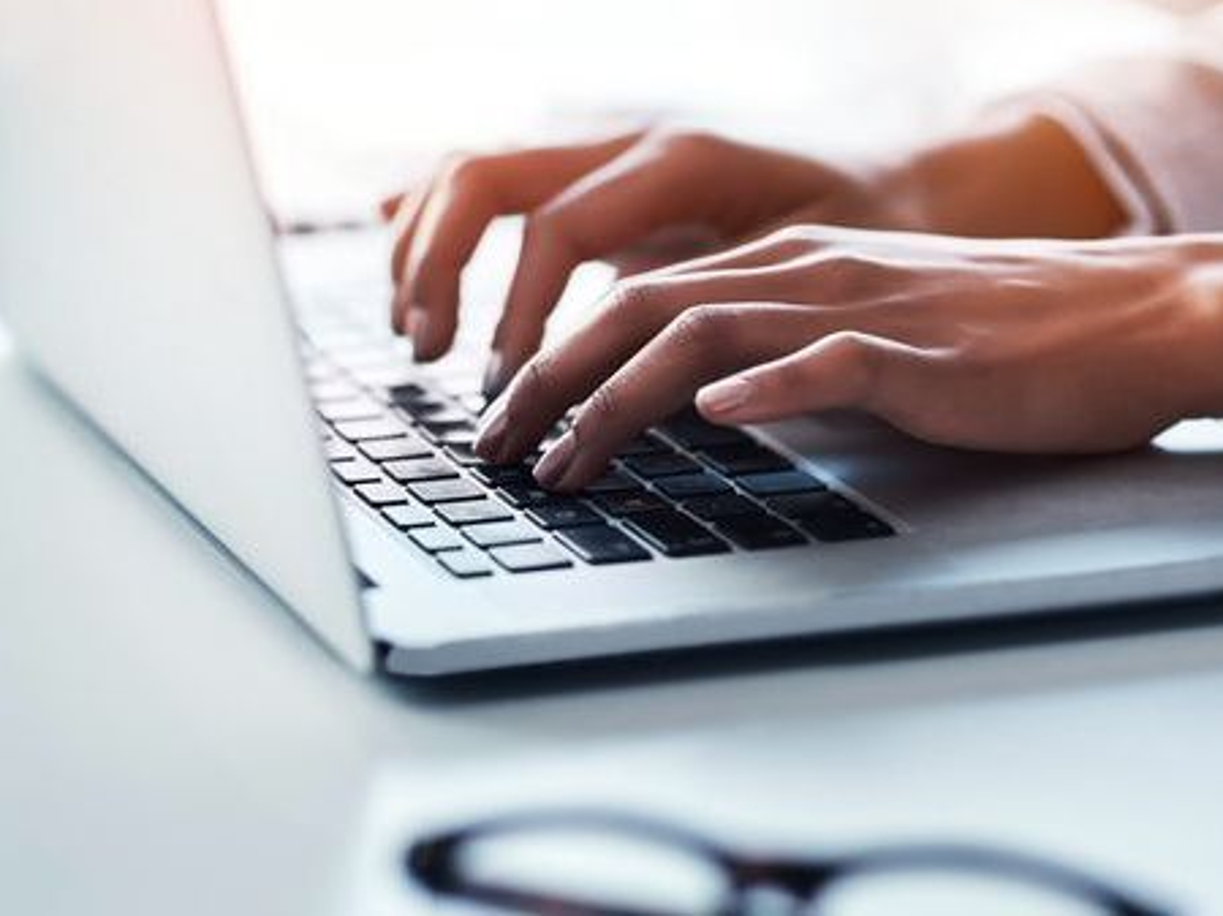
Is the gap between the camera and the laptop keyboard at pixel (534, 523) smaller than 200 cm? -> yes
